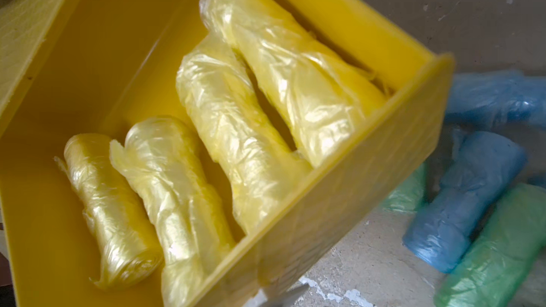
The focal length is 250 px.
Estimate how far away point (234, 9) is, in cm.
10.8
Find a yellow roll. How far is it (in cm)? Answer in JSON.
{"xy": [159, 164], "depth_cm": 12.9}
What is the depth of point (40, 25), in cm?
13.6
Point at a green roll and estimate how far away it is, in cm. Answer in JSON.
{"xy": [475, 293], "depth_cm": 17.6}
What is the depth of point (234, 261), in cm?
6.5
